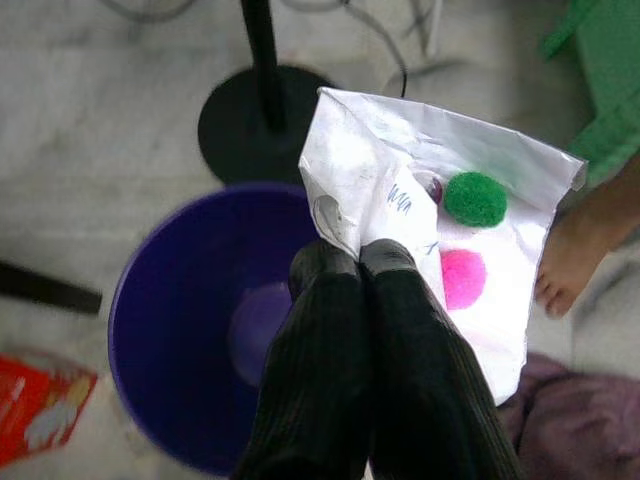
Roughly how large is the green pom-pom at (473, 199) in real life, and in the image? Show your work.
True size ≈ 2.1 cm
Endpoints: (444, 199), (506, 199)
Size in pixels = 506 - 444 = 62 px
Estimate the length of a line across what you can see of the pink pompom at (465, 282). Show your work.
True size ≈ 1.9 cm
Endpoints: (462, 250), (468, 306)
Size in pixels = sqrt((468 - 462)^2 + (306 - 250)^2) = 56 px
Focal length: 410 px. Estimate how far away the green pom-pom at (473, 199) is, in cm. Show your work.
Distance from the camera = focal length * true size / size in pixels = 410 * 2.1 / 62 = 13.9 cm
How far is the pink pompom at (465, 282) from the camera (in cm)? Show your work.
Distance from the camera = focal length * true size / size in pixels = 410 * 1.9 / 56 = 13.9 cm
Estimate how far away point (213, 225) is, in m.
0.43
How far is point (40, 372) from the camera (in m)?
0.51
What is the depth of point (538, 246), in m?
0.15
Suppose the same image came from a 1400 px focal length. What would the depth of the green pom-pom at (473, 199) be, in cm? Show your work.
Distance from the camera = focal length * true size / size in pixels = 1400 * 2.1 / 62 = 47.4 cm
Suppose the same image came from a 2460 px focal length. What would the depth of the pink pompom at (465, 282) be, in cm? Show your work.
Distance from the camera = focal length * true size / size in pixels = 2460 * 1.9 / 56 = 83.5 cm
